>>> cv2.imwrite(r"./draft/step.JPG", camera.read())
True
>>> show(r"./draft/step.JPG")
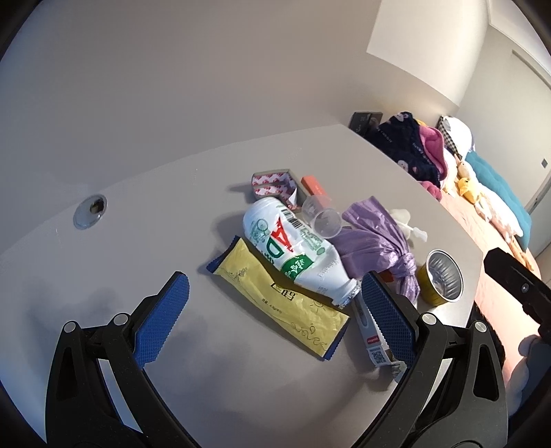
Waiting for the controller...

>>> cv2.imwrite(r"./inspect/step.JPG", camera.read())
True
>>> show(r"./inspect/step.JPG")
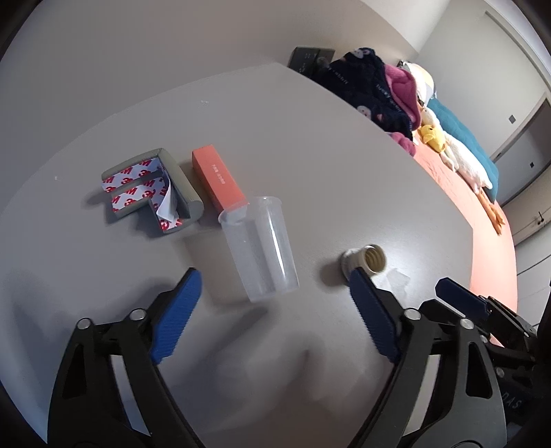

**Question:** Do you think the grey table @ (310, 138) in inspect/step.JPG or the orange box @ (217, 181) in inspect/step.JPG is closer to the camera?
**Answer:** The orange box is closest.

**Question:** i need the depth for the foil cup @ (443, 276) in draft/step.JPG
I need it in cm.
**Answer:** The camera is 24.3 cm from the foil cup @ (443, 276) in draft/step.JPG.

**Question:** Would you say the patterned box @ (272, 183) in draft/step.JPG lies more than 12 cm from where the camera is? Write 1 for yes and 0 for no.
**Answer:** 1

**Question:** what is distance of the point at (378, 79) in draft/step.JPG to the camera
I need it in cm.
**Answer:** It's 45.4 cm away.

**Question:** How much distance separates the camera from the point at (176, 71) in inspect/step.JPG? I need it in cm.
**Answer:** I'd say 20.2 cm.

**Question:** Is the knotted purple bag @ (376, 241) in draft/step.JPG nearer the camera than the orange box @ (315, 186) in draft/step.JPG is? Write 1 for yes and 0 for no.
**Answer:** 1

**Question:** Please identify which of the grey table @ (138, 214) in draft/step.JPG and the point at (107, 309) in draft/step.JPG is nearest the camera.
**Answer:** It's the point at (107, 309) in draft/step.JPG.

